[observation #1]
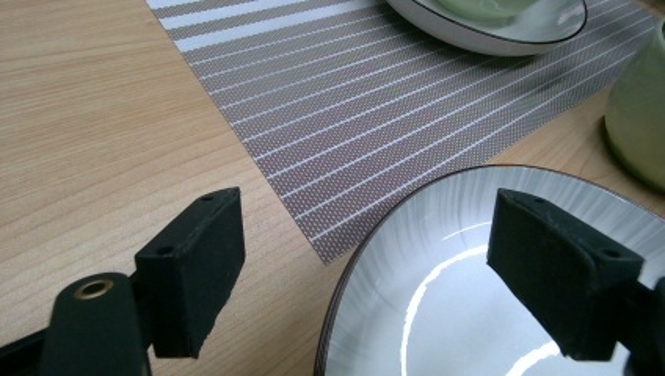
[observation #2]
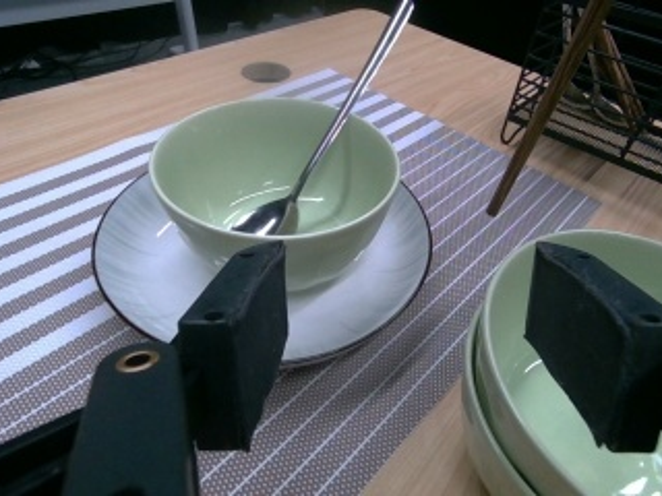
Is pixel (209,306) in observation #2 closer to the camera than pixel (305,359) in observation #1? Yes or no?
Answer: yes
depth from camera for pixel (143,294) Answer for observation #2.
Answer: around 23.7 centimetres
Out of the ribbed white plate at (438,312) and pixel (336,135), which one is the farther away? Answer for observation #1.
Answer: pixel (336,135)
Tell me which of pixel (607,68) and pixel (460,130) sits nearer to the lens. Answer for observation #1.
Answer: pixel (460,130)
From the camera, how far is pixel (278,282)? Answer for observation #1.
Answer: around 14.2 centimetres
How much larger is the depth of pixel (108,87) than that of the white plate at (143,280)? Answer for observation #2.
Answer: around 17.3 centimetres
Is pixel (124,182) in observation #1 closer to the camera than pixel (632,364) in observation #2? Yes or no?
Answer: no
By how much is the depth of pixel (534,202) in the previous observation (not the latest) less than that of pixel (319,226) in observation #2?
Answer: 19.8 centimetres
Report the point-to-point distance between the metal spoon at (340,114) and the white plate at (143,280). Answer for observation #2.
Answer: around 14.1 centimetres
